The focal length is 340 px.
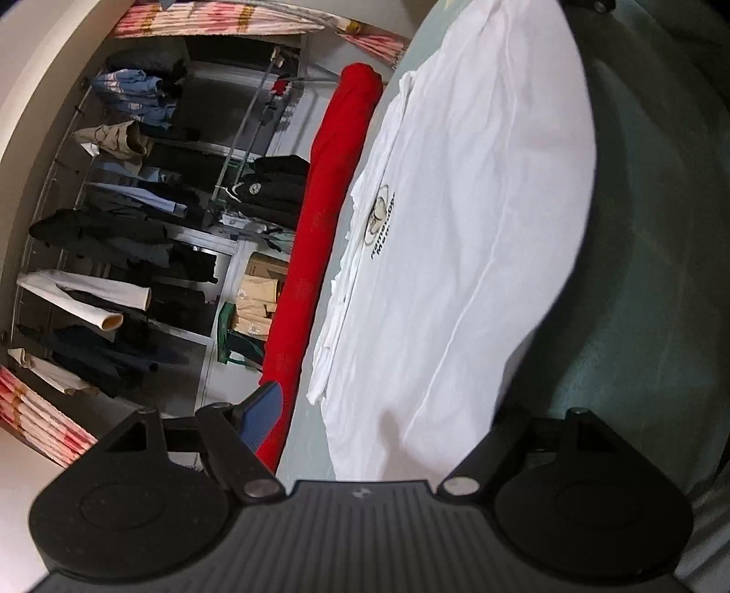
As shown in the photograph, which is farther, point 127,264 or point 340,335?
point 127,264

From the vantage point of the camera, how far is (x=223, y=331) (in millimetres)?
1869

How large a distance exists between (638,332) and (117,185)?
2535 millimetres

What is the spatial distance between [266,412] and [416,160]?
0.810 ft

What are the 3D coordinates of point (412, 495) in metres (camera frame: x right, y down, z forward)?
(0.009, 0.036, 0.058)

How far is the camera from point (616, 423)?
3.01 inches

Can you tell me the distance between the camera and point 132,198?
1.813 meters

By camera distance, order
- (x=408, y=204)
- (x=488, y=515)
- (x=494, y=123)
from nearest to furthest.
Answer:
1. (x=488, y=515)
2. (x=494, y=123)
3. (x=408, y=204)

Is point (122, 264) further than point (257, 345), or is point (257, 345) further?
point (257, 345)

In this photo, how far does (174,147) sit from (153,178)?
26.14 inches

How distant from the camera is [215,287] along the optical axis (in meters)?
2.477

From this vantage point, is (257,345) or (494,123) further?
(257,345)

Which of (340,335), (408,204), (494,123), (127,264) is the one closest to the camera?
(494,123)

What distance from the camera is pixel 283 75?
2205mm

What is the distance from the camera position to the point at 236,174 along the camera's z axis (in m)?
2.295

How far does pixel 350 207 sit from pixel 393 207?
0.432m

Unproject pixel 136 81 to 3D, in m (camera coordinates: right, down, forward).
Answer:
(-1.292, -1.287, 1.291)

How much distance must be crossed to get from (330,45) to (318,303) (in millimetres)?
1984

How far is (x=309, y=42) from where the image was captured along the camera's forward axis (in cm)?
178.0

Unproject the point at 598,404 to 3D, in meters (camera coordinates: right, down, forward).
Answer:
(0.073, 0.030, 0.085)

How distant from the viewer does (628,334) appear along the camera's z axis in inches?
3.13

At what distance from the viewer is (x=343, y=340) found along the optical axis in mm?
368

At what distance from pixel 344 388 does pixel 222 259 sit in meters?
2.485
